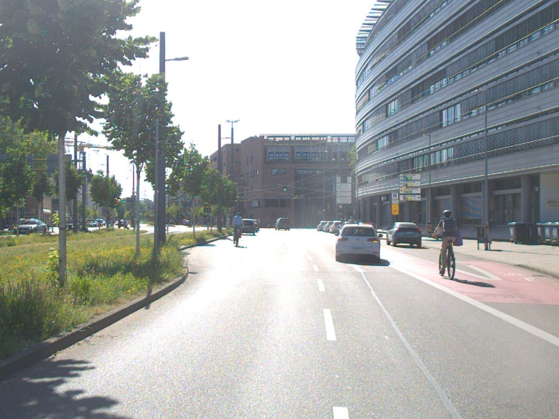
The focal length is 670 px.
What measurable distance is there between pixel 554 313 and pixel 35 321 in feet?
28.3

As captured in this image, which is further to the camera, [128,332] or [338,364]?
[128,332]

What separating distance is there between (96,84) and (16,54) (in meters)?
1.73

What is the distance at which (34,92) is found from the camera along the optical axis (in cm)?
1026

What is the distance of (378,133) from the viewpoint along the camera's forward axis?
256 ft

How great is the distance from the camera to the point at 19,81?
1027cm

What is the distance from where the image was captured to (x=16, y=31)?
1017cm

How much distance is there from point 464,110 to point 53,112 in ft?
155

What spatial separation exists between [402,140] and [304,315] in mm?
60521

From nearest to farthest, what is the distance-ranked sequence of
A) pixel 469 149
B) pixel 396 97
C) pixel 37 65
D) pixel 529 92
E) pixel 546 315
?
pixel 37 65 → pixel 546 315 → pixel 529 92 → pixel 469 149 → pixel 396 97

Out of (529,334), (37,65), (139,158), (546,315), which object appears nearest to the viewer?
(529,334)

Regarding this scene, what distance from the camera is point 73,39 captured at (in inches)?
407

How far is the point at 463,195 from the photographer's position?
5574 centimetres

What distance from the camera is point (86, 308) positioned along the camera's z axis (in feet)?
28.0

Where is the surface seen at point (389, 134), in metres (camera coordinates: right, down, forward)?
(12.02, -7.86, 73.94)

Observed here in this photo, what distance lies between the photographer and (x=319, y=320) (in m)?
9.98

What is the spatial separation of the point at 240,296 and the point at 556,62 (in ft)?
112

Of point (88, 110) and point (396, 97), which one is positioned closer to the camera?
point (88, 110)

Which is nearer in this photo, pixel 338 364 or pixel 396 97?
pixel 338 364

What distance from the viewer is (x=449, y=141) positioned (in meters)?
56.4

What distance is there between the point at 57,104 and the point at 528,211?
4020cm

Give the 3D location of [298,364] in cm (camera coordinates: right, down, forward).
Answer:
(19, 152, 687)

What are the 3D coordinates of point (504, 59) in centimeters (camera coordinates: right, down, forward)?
(1548, -987, 4691)
